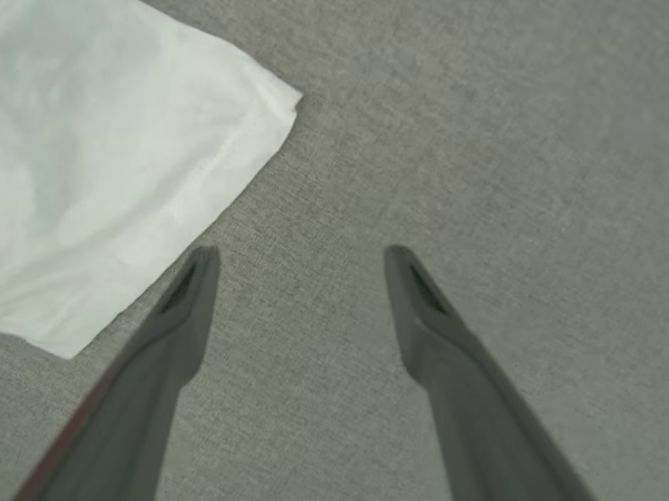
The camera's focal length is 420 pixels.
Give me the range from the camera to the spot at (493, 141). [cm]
17.7 centimeters
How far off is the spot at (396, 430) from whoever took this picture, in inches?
7.7 inches
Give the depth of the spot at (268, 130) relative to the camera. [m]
0.155 meters
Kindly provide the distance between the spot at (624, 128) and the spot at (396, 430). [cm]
16.7 centimeters
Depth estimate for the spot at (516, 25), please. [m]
0.171 meters
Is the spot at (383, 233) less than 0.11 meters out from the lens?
no
